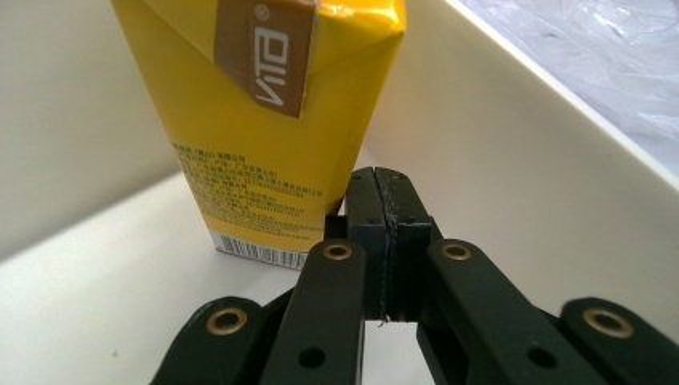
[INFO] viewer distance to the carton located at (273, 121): 7.5 centimeters
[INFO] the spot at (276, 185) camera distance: 9.4 centimeters
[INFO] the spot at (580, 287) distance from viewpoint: 11.1 centimeters
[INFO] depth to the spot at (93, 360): 11.6 centimeters
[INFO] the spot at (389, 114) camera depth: 14.3 centimeters
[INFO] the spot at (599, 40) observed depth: 16.7 centimeters
